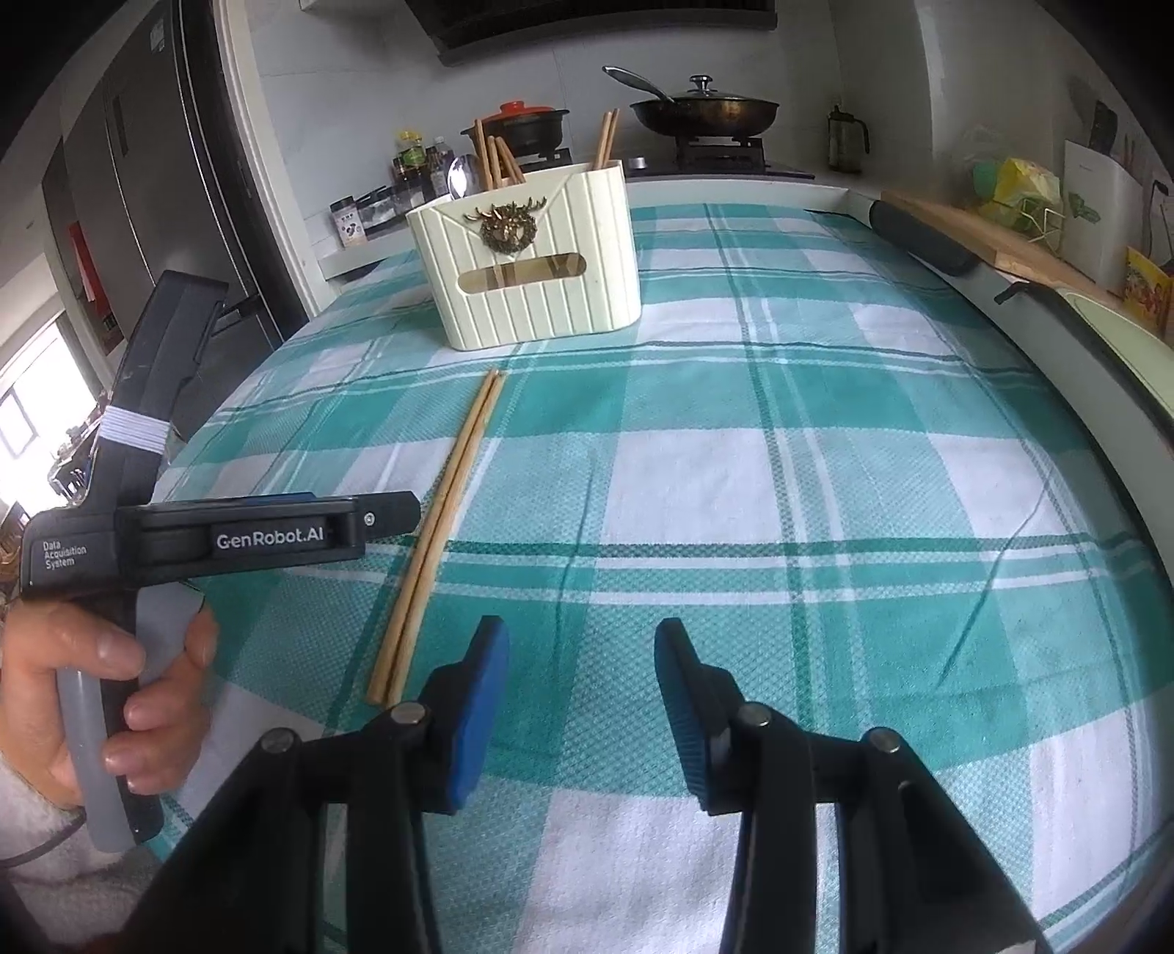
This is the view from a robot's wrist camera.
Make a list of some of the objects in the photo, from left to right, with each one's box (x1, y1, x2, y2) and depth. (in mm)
seasoning jar: [330, 196, 367, 247], 733 mm
wooden chopstick: [366, 369, 498, 705], 157 mm
wooden chopstick: [384, 374, 506, 707], 169 mm
seasoning jar: [398, 129, 427, 170], 891 mm
white utensil holder: [407, 161, 641, 350], 291 mm
metal spoon: [447, 154, 482, 199], 320 mm
black pot: [462, 109, 569, 159], 727 mm

